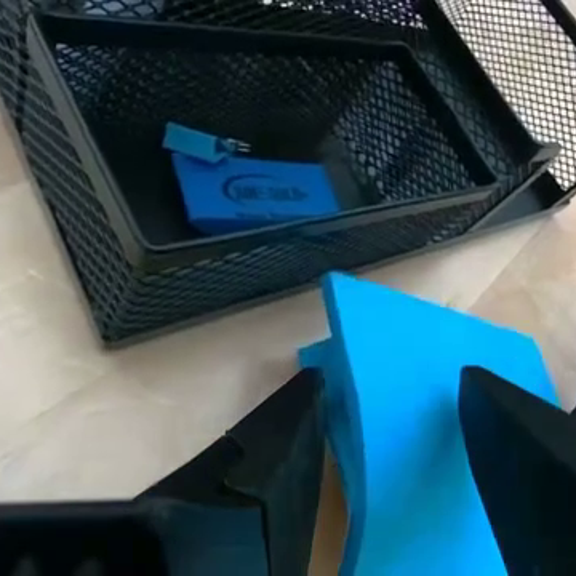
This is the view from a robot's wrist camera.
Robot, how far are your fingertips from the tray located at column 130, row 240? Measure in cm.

5.9

